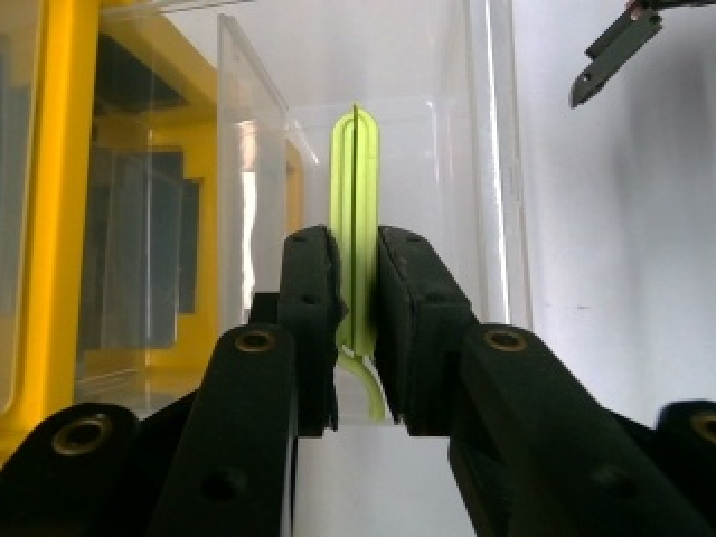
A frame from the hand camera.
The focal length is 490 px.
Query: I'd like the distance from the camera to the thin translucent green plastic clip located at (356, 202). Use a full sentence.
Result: The camera is separated from the thin translucent green plastic clip located at (356, 202) by 95 millimetres.
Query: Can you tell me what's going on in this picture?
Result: A black gripper is holding a slim lime-green plastic item above a clear container, with a yellow-framed structure on the left and a pale surface around it.
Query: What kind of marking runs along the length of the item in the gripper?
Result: Straight lengthwise ridges or grooves
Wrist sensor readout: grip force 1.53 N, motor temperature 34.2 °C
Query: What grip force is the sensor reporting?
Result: 1.53 N
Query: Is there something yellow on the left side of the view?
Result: Yes, a yellow frame
